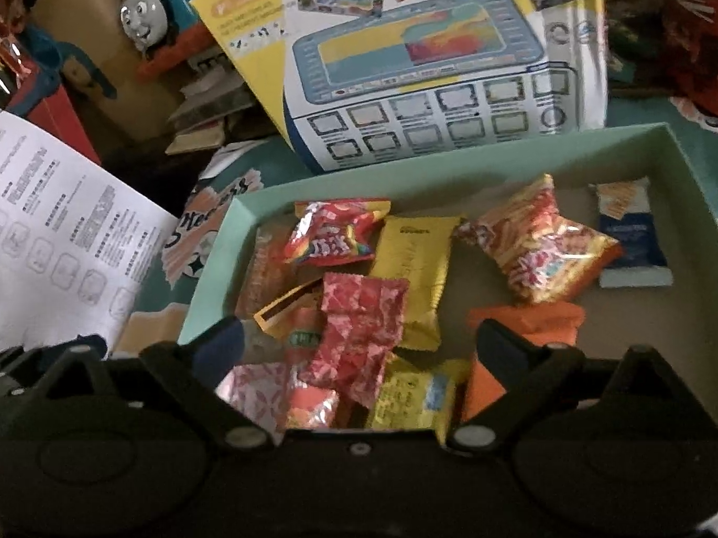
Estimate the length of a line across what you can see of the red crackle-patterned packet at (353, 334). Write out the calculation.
True size ≈ 4.5 cm
Edge pixels: (325, 328), (395, 345)
Apparent size = sqrt((395 - 325)^2 + (345 - 328)^2) = 72 px
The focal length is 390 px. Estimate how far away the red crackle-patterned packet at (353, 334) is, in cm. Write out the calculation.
Distance = focal length * true size / apparent size = 390 * 4.5 / 72 = 24.4 cm
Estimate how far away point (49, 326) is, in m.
0.350
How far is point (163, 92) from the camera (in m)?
0.588
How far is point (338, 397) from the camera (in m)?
0.239
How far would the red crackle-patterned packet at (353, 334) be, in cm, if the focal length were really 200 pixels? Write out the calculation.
Distance = focal length * true size / apparent size = 200 * 4.5 / 72 = 12.5 cm
